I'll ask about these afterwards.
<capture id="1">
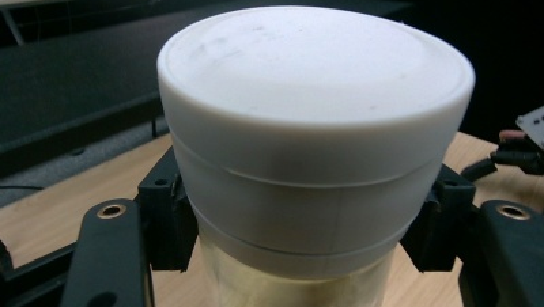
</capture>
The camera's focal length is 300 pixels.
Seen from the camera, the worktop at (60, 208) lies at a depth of 35 cm.
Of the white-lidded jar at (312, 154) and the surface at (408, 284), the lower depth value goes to the white-lidded jar at (312, 154).
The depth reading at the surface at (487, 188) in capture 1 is 38 cm.
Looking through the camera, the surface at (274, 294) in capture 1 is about 7 cm away.
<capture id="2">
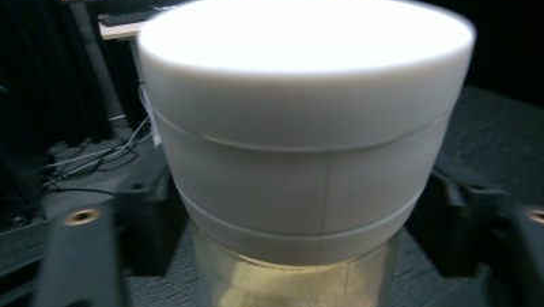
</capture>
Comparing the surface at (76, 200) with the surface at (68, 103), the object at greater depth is the surface at (68, 103).
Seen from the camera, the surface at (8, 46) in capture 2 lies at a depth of 180 cm.
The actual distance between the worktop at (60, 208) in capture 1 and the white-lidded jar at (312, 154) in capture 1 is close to 41 cm.
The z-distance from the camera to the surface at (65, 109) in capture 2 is 207 cm.
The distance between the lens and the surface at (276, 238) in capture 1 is 6 cm.
